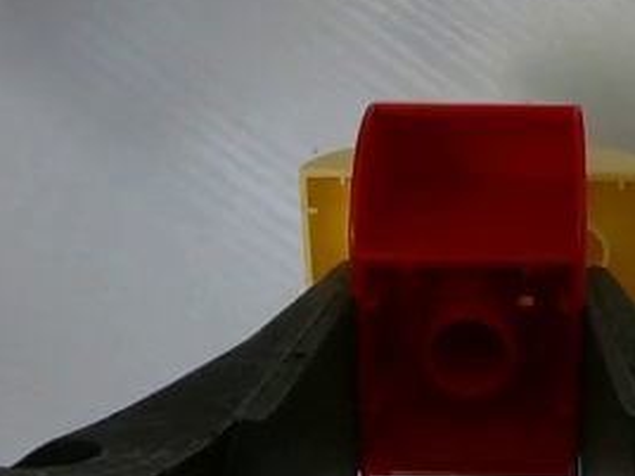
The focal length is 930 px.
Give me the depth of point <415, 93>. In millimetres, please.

230 mm

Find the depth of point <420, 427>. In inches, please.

5 in

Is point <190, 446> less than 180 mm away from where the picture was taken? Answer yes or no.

yes

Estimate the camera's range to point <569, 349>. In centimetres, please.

13 cm

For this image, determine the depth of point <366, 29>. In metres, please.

0.23 m

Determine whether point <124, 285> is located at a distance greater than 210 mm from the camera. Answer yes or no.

yes

